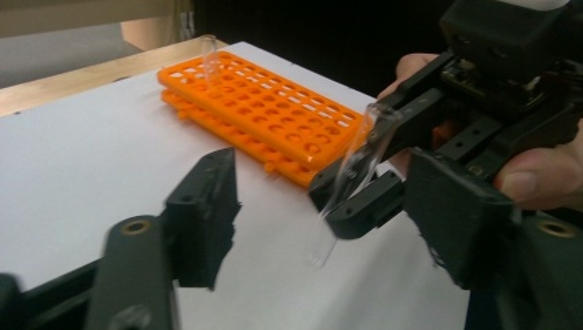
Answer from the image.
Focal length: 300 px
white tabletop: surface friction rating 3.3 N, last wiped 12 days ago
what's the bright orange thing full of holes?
a test tube rack

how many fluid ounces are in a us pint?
16 fluid ounces

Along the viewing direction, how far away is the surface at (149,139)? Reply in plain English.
34.5 cm from the camera.

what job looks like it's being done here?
handling test tubes, probably racking them

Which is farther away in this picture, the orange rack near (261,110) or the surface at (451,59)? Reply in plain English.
That would be the orange rack near (261,110).

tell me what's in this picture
a black hand-held gripper is holding a clear test tube over a white surface, with an orange rack behind it holding another tube and more black gripper fingers in the foreground.

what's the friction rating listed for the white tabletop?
it's listed as 3.3 N.

